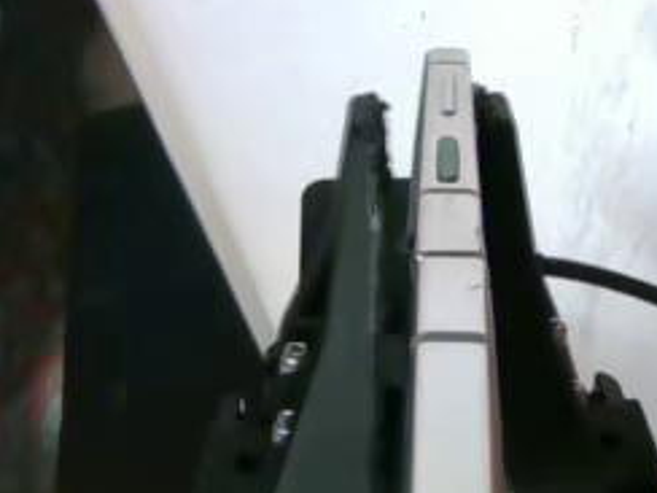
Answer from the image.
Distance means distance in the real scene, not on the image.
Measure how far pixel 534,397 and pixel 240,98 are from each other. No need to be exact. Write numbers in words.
Fourteen inches
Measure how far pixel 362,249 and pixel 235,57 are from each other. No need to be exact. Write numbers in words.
Thirteen inches
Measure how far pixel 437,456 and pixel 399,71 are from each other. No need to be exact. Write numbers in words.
Sixteen inches
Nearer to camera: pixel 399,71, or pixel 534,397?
Pixel 534,397
